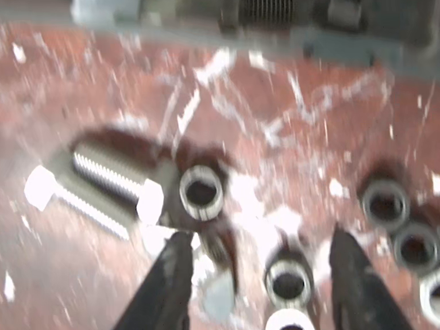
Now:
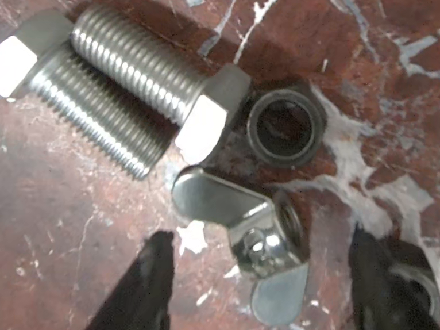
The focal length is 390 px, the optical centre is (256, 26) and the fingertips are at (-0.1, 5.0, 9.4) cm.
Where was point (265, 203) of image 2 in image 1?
[199, 240]
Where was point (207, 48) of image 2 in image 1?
[154, 149]
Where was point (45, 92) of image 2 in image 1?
[62, 198]
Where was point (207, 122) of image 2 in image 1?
[153, 196]
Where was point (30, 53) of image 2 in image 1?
[50, 174]
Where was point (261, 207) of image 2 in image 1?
[197, 243]
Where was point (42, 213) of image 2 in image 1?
[66, 276]
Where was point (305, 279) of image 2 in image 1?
[233, 283]
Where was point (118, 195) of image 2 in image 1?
[113, 253]
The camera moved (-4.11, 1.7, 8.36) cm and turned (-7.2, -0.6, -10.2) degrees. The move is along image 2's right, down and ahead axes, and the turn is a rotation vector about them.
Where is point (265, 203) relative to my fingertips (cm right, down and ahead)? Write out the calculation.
In image 1: (199, 240)
Lens distortion: small
With the camera's turn undone = (199, 240) rotated by (7.2, 0.6, 10.2) degrees = (176, 168)
Shift in x = 176 - 265 = -89 px
Pixels from centre = 176 - 256 = -80 px
Depth = (focal length · move right - pixels from centre · move ahead) / shift = (390 · (-4.11) - (-80) · 8.36) / (-89) = (-1602.9 - (-668.8)) / (-89) = -934.1 / (-89) = 10.5 cm
Right of the camera ≈ 0.2 cm
Down from the camera ≈ 4.4 cm
Offset = (right, down, depth) - fingertips = (0.2, 4.4, 10.5) - (-0.1, 5.0, 9.4) = (0.3, -0.6, 1.1) cm
Between the fingers? maybe
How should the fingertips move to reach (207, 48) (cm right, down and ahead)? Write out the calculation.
In image 1: (154, 149)
Lens distortion: small
With the camera's turn undone = (154, 149) rotated by (7.2, 0.6, 10.2) degrees = (146, 78)
Shift in x = 146 - 207 = -61 px
Pixels from centre = 146 - 256 = -110 px
Depth = (focal length · move right - pixels from centre · move ahead) / shift = (390 · (-4.11) - (-110) · 8.36) / (-61) = (-1602.9 - (-919.6)) / (-61) = -683.3 / (-61) = 11.2 cm
Right of the camera = (x - centre x) · depth / focal length = (207 - 256) · 11.2 / 390 = -1.4 cm
Down from the camera = (y - centre y) · depth / focal length = (48 - 26) · 11.2 / 390 = 0.6 cm
Offset = (right, down, depth) - fingertips = (-1.4, 0.6, 11.2) - (-0.1, 5.0, 9.4) = (-1.3, -4.4, 1.8) cm
Between the fingers? no
